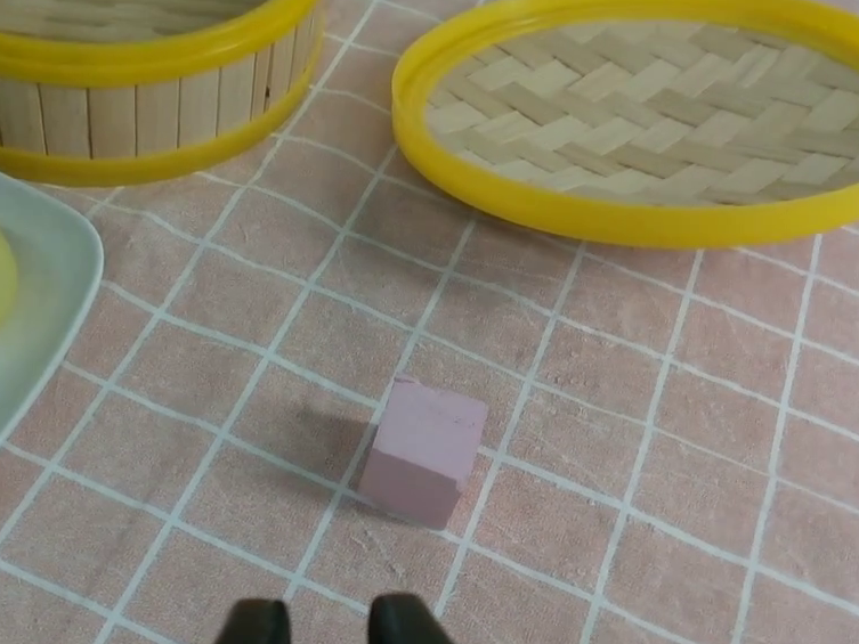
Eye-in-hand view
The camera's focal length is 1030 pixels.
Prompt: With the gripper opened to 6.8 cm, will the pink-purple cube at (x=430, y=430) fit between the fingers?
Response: yes

